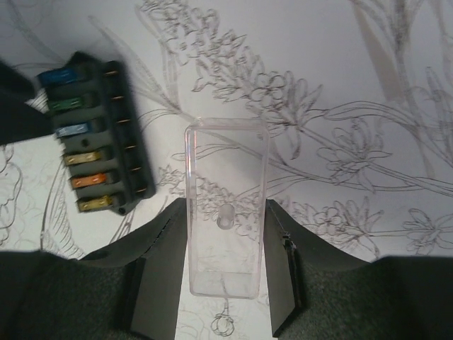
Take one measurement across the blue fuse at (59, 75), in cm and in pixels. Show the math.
Real span ≈ 2.8 cm
Endpoints: (39, 79), (87, 71)
Apparent span = √((87 − 39)² + (79 − 71)²) = 49 px
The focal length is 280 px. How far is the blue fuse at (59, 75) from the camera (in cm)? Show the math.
Distance = focal length × real span ÷ apparent span = 280 × 2.8 ÷ 49 = 16.0 cm
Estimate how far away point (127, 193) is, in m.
0.177
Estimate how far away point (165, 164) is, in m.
0.198
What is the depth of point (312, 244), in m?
0.087
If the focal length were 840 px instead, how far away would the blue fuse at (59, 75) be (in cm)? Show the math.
Distance = focal length × real span ÷ apparent span = 840 × 2.8 ÷ 49 = 48.0 cm
